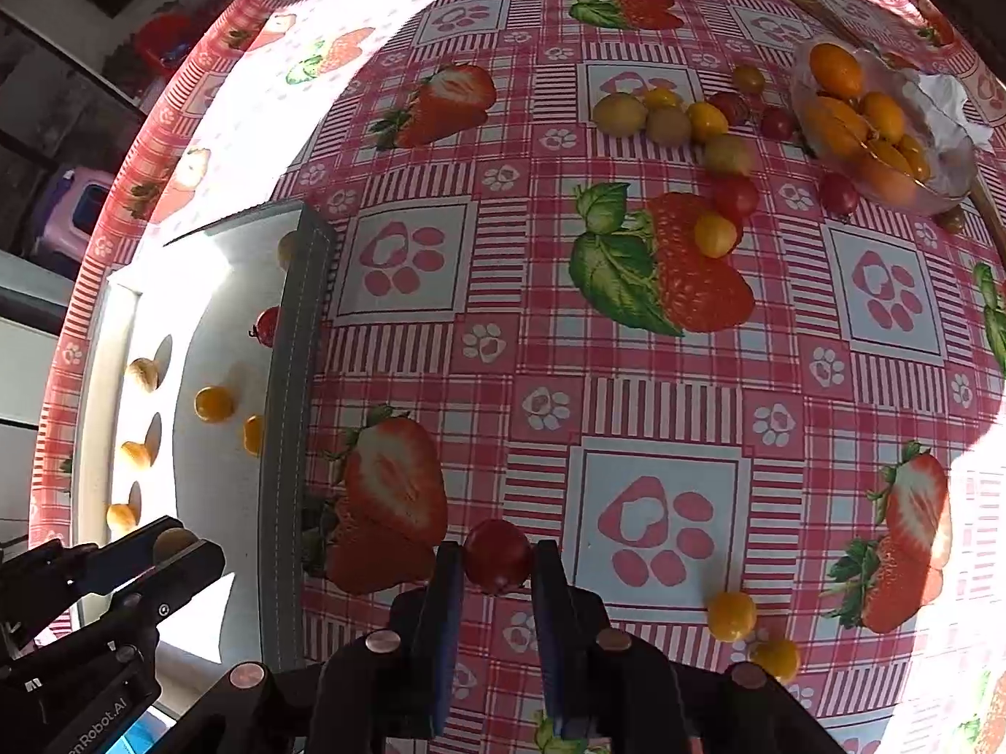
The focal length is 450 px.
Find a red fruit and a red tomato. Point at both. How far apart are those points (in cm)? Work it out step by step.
Red fruit: pixel (495, 556), depth ~ 11.5 cm
Red tomato: pixel (734, 193), depth ~ 16.1 cm
Difference across the image ~ 18.1 cm
Depth difference = 16.1 - 11.5 = 4.6 cm
Distance = sqrt(difference across the image**2 + depth difference**2) = sqrt(18.1**2 + 4.6**2) = 18.7 cm
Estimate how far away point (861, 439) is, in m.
0.151
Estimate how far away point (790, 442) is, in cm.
16.0
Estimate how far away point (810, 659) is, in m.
0.145
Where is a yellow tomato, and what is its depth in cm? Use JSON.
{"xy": [730, 612], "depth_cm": 14.6}
